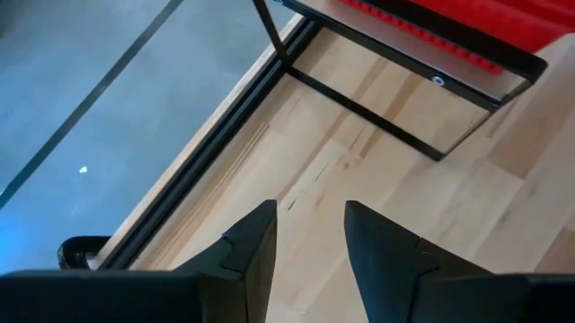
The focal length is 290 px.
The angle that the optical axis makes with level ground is 70°.
